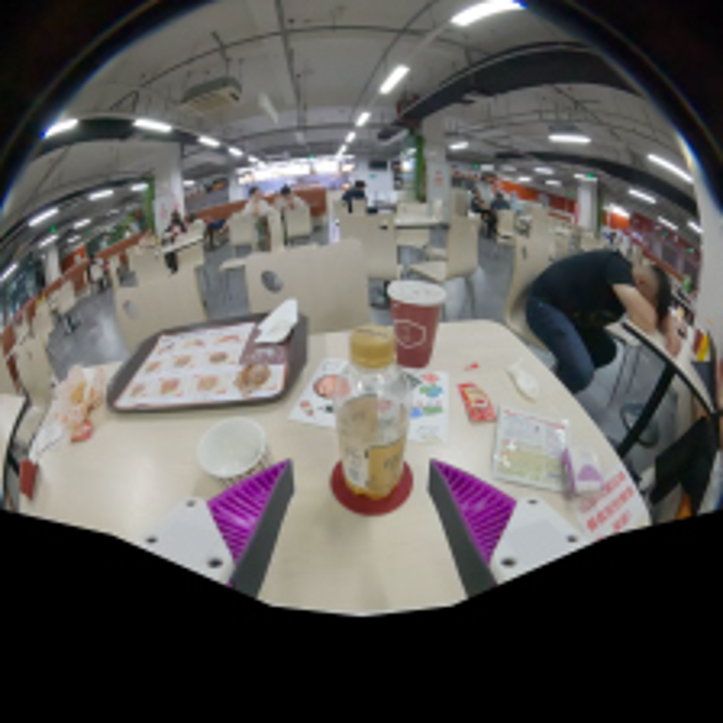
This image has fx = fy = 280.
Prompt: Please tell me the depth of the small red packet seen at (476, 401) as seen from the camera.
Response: 0.379 metres

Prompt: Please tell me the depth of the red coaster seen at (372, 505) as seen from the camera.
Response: 0.260 metres

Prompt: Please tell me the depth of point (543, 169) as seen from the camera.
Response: 5.164 metres

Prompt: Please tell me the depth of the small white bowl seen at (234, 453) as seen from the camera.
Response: 0.273 metres

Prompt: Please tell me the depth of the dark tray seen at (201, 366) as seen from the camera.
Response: 0.466 metres

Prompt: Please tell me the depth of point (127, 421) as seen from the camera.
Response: 0.345 metres

